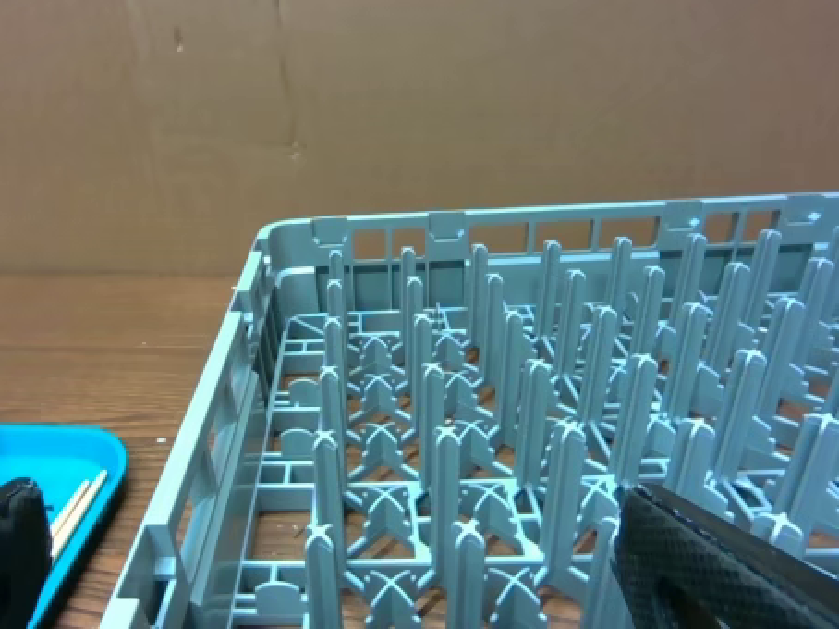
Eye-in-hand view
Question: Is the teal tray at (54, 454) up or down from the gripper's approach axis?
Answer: down

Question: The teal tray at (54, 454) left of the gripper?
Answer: yes

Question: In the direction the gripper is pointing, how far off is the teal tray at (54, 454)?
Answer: ~24.3 centimetres

